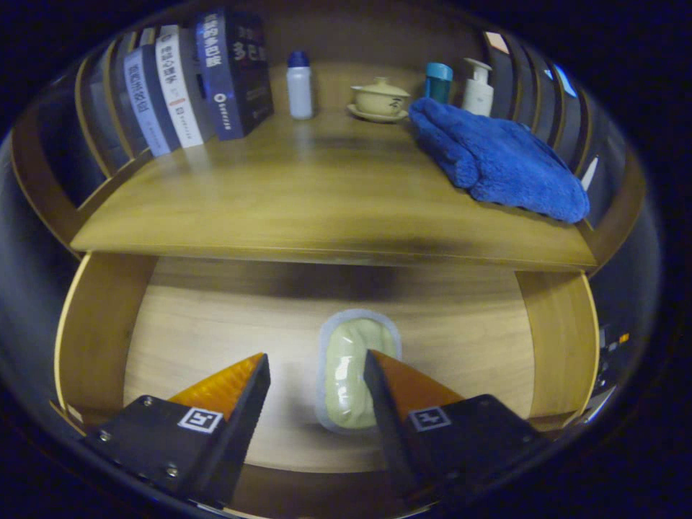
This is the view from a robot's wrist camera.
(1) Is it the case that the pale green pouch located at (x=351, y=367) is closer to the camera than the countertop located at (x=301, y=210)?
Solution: No.
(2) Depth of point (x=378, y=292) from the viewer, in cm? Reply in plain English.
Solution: Along the camera's viewing axis, point (x=378, y=292) is 25.6 centimeters out.
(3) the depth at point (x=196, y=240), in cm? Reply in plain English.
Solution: In camera coordinates, point (x=196, y=240) has a depth of 12.9 centimeters.
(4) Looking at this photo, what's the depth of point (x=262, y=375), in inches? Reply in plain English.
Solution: The range from the camera to point (x=262, y=375) is 4.5 inches.
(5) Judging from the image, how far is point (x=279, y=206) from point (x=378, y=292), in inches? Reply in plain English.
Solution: The distance from point (x=279, y=206) to point (x=378, y=292) is 6.1 inches.
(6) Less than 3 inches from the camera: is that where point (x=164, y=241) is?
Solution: No.
